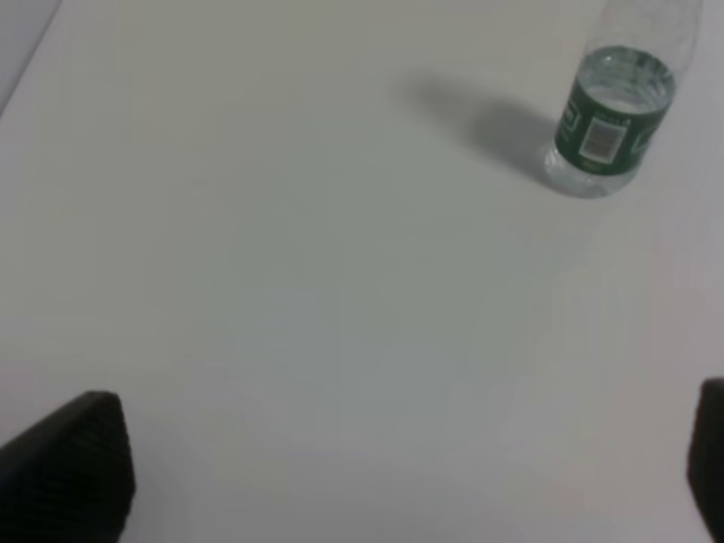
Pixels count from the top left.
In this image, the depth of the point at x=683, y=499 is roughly 0.333 meters.
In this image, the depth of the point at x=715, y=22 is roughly 0.603 meters.
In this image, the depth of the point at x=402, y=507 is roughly 0.327 meters.
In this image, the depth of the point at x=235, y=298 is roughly 0.400 meters.
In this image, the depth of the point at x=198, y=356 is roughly 0.375 meters.
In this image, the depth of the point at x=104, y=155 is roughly 0.474 meters.
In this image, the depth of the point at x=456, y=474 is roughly 0.338 meters.
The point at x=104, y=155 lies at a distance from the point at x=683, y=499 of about 0.405 meters.
